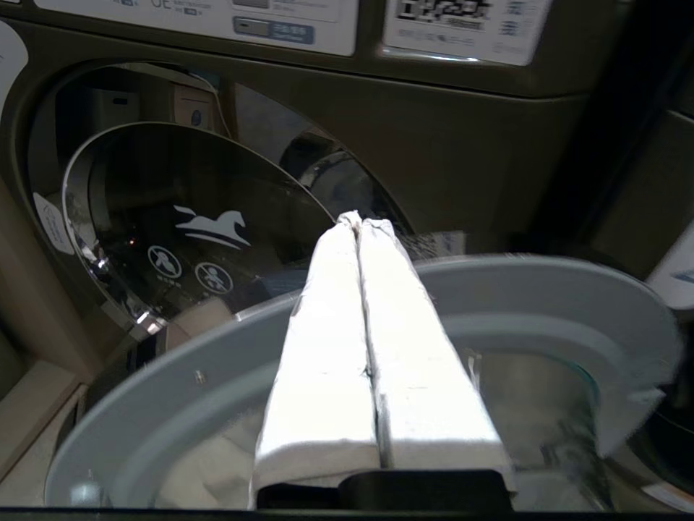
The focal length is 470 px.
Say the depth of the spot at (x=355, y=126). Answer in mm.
384 millimeters.
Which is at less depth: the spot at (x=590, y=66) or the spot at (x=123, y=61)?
The spot at (x=590, y=66).
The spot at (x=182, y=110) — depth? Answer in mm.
418 millimeters.
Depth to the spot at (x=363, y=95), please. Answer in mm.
363 millimeters.
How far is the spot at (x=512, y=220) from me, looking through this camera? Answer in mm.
435 millimeters.
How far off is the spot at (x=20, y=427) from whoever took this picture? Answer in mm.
1012 millimeters.
